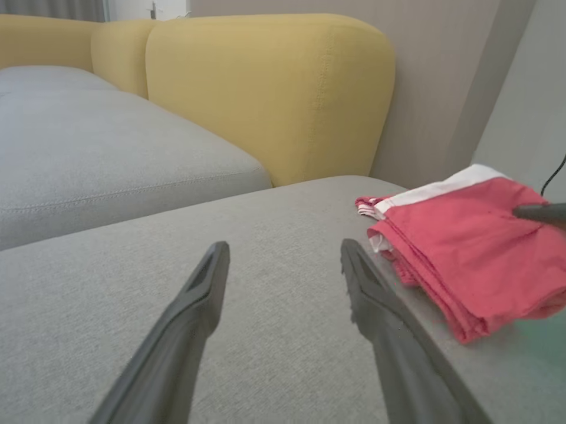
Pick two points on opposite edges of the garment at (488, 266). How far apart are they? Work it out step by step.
True size ≈ 15.2 cm
Edges: (458, 172), (507, 323)
Size in the image = sqrt((507 - 458)^2 + (323 - 172)^2) = 159 px
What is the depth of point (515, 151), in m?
0.804
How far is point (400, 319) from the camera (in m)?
0.070
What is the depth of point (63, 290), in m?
0.236
